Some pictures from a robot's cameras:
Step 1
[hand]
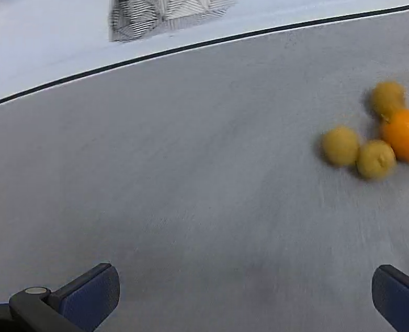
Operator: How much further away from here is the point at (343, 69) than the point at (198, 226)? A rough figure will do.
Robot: Roughly 4 centimeters.
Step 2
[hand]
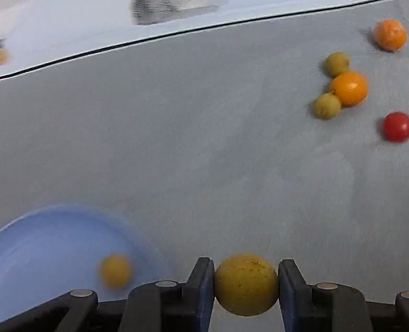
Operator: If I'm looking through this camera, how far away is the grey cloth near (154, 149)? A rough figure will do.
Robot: Roughly 36 centimeters.
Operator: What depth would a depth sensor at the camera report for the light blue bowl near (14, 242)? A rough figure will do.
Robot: Roughly 31 centimeters.
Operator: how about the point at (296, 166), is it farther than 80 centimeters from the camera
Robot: No.
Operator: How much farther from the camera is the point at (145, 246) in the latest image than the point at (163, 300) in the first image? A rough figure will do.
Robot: 6 centimeters.
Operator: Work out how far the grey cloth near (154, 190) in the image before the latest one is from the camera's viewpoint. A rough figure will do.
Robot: Roughly 26 centimeters.
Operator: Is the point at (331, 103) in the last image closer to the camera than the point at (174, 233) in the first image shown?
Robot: No.
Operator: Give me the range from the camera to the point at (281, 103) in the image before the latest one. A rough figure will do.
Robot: Roughly 28 centimeters.
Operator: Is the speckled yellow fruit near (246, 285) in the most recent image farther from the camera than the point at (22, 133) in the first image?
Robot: No.
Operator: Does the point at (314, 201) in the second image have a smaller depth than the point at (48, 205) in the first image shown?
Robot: No.
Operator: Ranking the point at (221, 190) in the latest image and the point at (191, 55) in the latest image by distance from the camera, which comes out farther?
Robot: The point at (191, 55) in the latest image.
